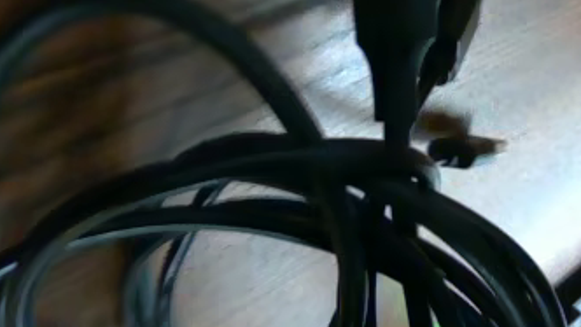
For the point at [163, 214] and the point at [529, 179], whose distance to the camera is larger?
The point at [529, 179].
